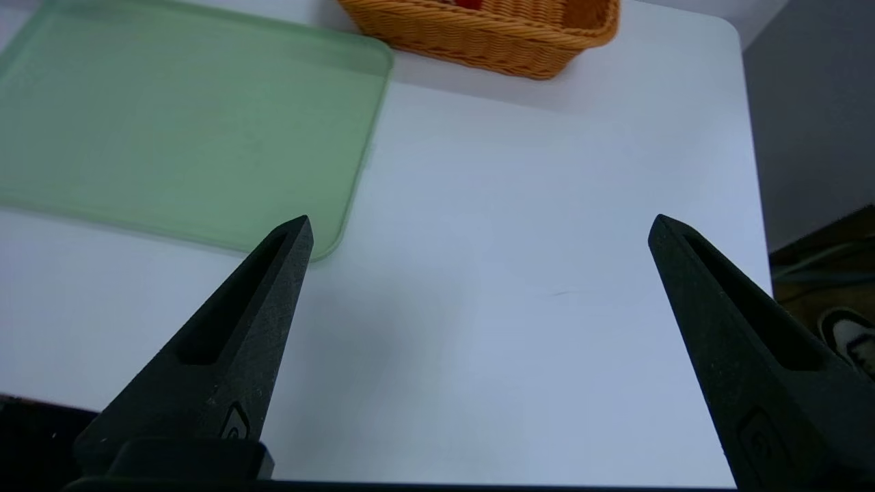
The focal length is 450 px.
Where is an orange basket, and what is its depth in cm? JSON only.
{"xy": [479, 34], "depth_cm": 42.5}
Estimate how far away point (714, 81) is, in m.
0.511
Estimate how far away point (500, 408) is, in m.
0.352
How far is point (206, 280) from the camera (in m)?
0.374
